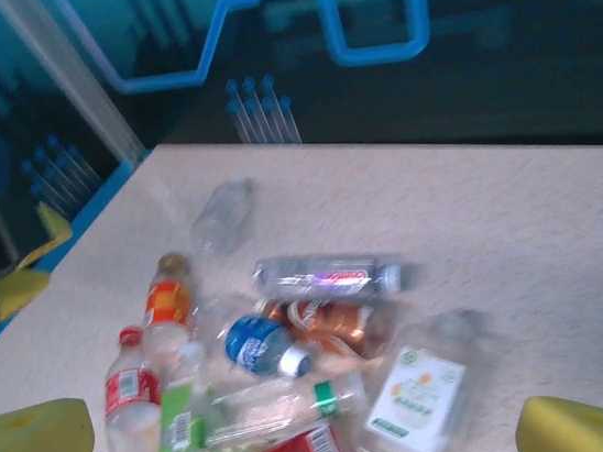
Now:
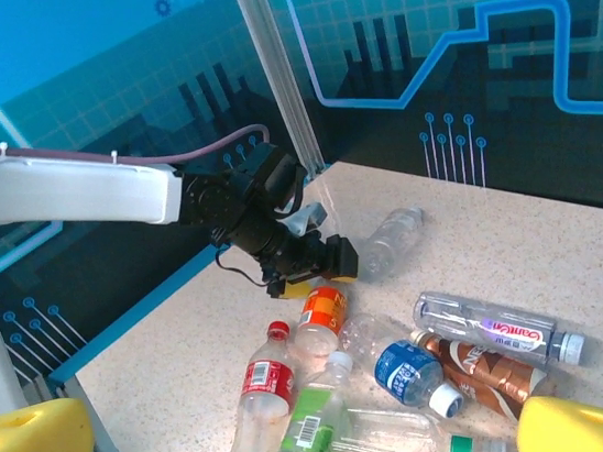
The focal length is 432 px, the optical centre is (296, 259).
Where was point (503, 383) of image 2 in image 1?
[339, 328]
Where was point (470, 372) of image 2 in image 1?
[312, 327]
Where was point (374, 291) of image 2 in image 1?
[217, 271]
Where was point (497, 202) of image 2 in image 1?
[314, 157]
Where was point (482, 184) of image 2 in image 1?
[298, 141]
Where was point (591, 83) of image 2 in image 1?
[360, 31]
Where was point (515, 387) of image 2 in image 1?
[351, 328]
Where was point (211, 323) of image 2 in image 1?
[54, 352]
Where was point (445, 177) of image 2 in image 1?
[264, 141]
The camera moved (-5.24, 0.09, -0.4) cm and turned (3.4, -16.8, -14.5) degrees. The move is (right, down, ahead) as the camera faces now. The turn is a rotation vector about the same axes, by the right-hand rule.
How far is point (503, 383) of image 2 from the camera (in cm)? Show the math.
In image 1: (339, 328)
Lens distortion: small
Without the rotation = (339, 328) rotated by (-3.4, 16.8, 14.5) degrees = (450, 387)
Disparity in x = 450 - 503 = -53 px
Pixels from centre = 450 - 296 = 154 px
Depth = (focal length * move right - pixels from centre * move ahead) / disparity = (432 * (-5.24) - 154 * (-0.4)) / (-53) = (-2263.68 - (-61.6)) / (-53) = -2202.08 / (-53) = 41.5 cm
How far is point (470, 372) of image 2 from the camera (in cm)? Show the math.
In image 1: (312, 327)
Lens distortion: small
Without the rotation = (312, 327) rotated by (-3.4, 16.8, 14.5) degrees = (421, 376)
Disparity in x = 421 - 470 = -49 px
Pixels from centre = 421 - 296 = 125 px
Depth = (focal length * move right - pixels from centre * move ahead) / disparity = (432 * (-5.24) - 125 * (-0.4)) / (-49) = (-2263.68 - (-50)) / (-49) = -2213.68 / (-49) = 45.2 cm
